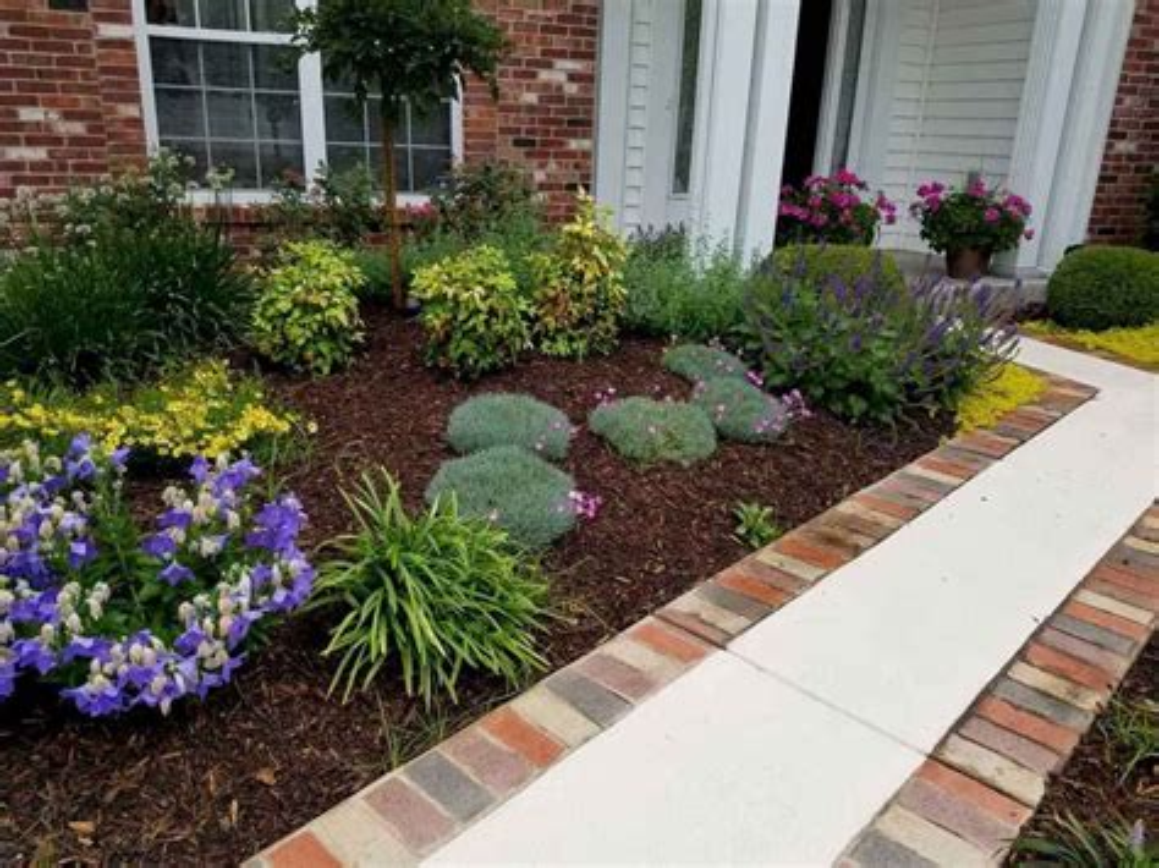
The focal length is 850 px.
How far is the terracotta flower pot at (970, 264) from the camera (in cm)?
697.3
